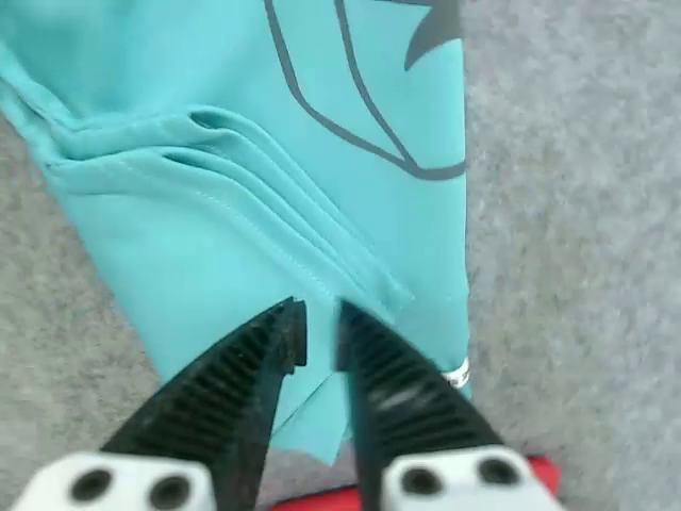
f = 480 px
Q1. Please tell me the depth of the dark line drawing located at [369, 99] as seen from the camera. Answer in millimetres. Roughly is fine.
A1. About 156 millimeters.

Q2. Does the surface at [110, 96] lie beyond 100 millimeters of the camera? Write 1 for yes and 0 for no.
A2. 1

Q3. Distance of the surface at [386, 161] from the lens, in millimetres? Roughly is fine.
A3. About 163 millimeters.

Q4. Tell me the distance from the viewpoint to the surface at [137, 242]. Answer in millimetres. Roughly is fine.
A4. About 162 millimeters.

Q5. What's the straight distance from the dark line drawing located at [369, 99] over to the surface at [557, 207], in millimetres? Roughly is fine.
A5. About 81 millimeters.

